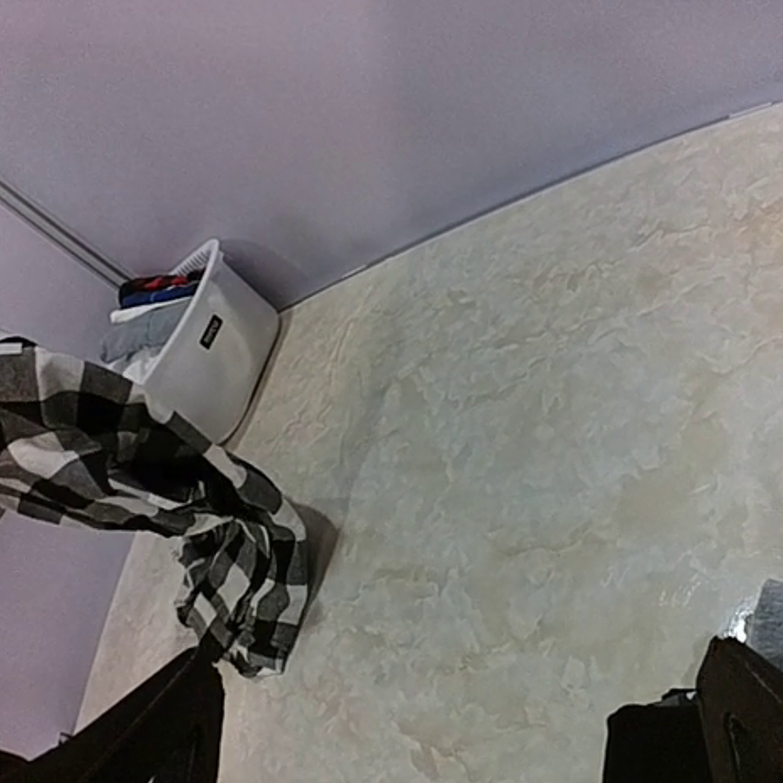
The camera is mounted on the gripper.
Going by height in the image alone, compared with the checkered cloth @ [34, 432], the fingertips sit lower.
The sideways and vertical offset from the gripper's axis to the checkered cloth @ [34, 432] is 9.9 inches left and 2.1 inches down.
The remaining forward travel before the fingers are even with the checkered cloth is 7.2 inches.
